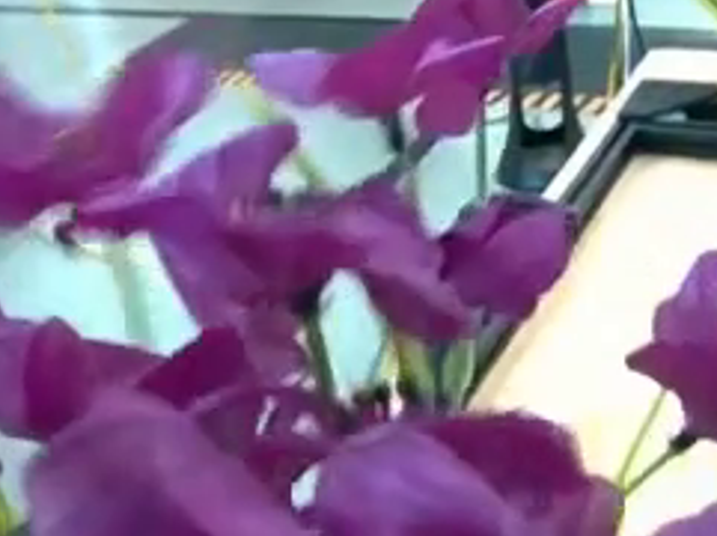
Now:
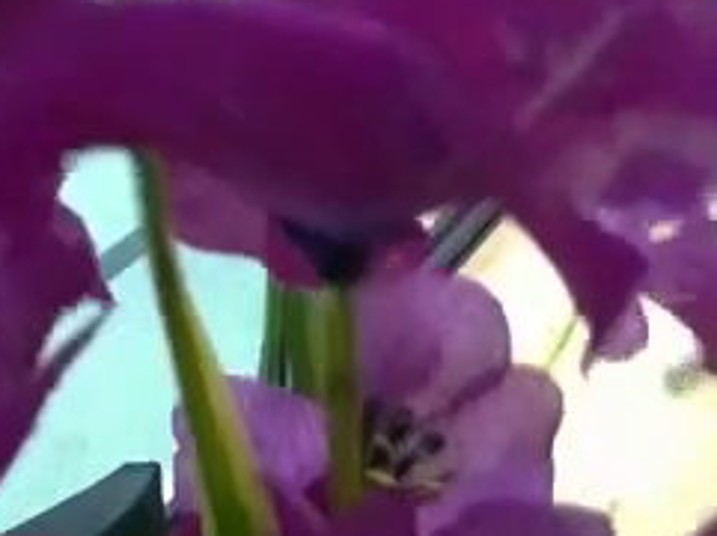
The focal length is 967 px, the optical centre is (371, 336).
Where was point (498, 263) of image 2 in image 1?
[549, 324]
